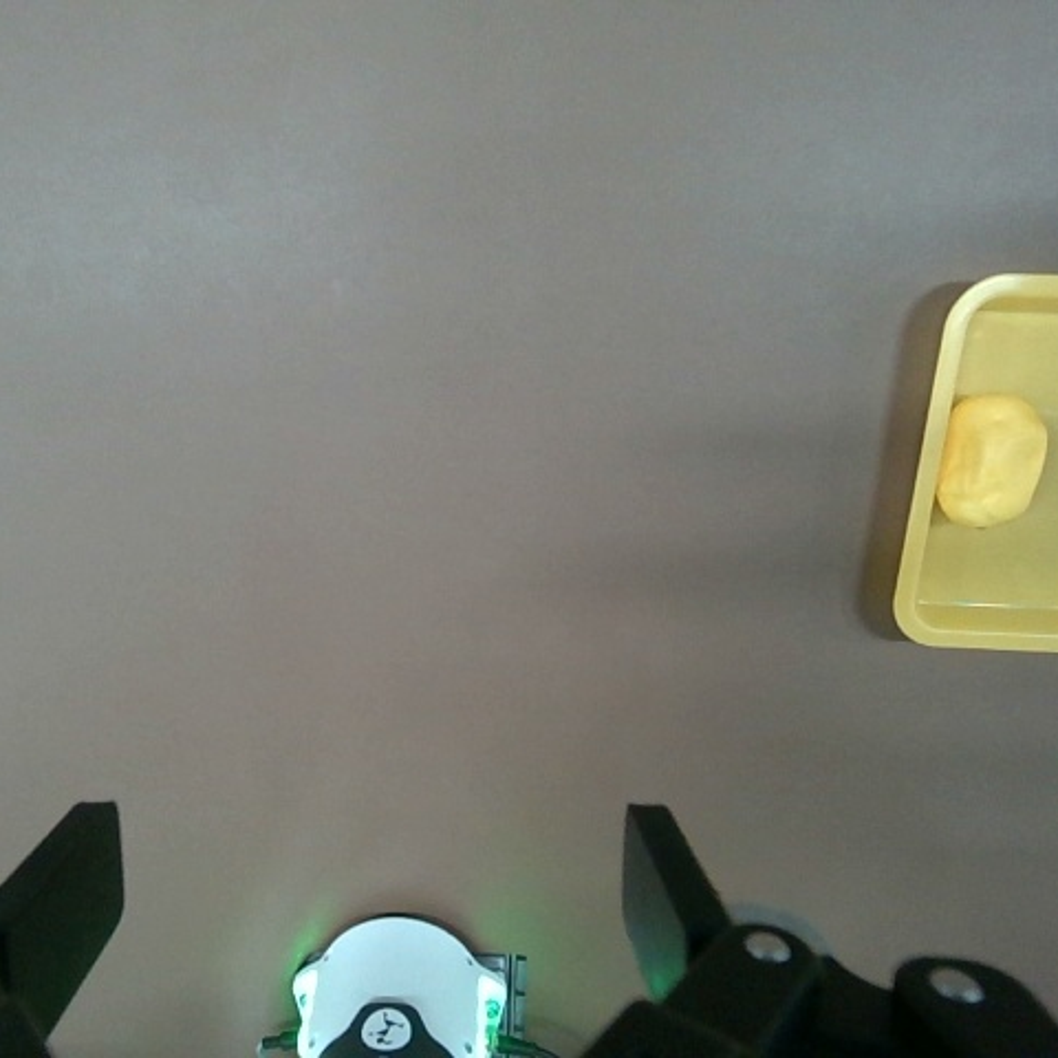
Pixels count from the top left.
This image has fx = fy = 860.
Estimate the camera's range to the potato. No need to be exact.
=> 565 mm
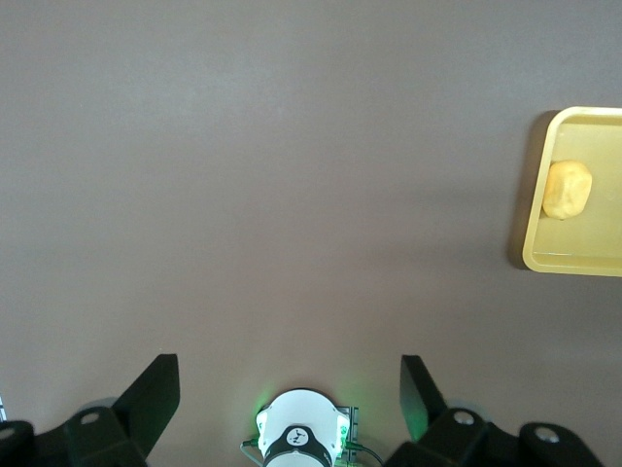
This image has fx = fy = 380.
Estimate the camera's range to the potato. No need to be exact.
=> 565 mm
